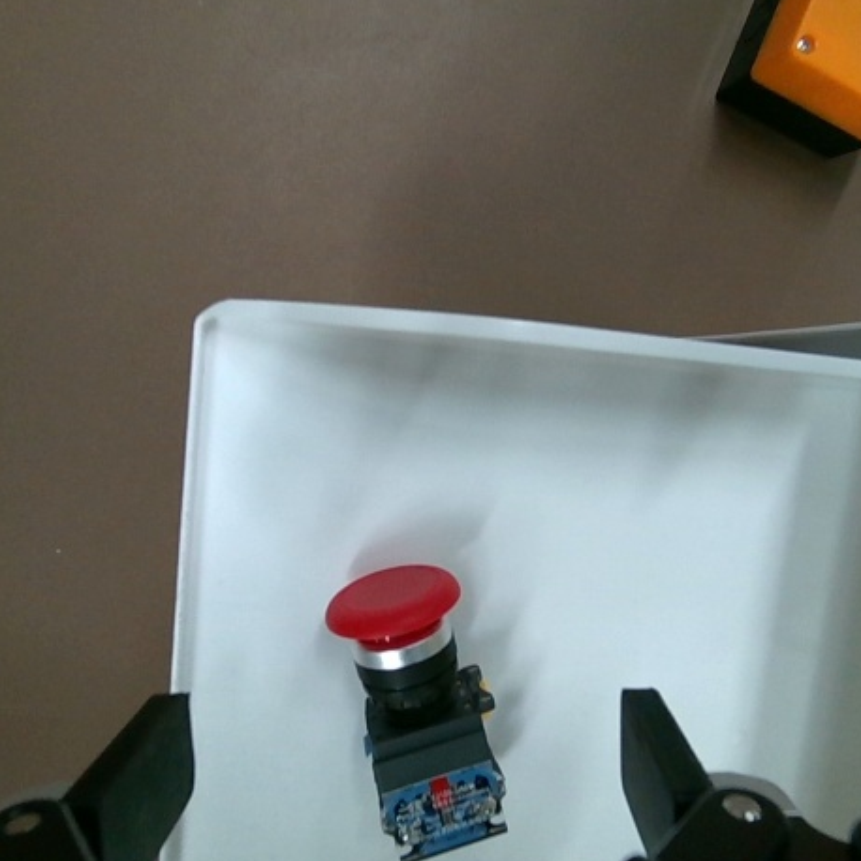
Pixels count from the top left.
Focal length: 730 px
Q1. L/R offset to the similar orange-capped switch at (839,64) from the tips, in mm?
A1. right: 184 mm

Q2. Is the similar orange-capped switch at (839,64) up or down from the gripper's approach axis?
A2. up

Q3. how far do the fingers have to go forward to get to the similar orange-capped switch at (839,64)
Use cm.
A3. 17.9 cm

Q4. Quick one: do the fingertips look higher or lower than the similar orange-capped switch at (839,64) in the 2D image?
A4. lower

